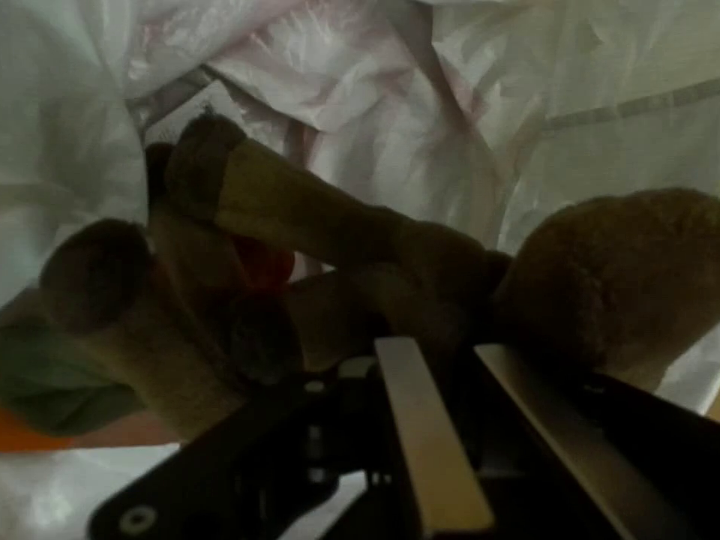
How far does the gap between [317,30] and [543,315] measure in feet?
0.682

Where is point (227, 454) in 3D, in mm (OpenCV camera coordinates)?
(-23, 32, 93)

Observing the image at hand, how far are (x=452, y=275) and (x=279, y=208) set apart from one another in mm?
52

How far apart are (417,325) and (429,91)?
0.683 ft

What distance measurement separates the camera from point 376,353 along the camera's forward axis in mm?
131

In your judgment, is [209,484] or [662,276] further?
[662,276]

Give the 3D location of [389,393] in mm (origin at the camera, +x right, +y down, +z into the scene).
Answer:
(6, 25, 110)

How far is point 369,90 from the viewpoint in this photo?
302 millimetres

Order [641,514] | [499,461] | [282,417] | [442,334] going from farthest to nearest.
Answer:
[442,334] > [499,461] > [282,417] > [641,514]

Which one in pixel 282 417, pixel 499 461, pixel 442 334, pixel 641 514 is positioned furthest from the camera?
pixel 442 334

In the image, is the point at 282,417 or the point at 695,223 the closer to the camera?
the point at 282,417

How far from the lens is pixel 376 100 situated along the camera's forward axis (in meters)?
0.306

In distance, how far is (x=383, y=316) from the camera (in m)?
0.152

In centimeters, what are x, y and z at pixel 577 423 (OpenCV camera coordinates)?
(3.9, 2.8, 10.4)

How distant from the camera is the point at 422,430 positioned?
98mm

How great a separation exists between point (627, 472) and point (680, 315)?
0.057 metres

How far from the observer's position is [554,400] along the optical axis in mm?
112

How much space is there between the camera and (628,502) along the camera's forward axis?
0.081 meters

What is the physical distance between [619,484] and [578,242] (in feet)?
0.203

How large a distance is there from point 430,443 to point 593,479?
2.5cm

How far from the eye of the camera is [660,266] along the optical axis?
130mm

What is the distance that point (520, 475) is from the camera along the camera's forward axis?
104mm

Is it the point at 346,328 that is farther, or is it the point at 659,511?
the point at 346,328
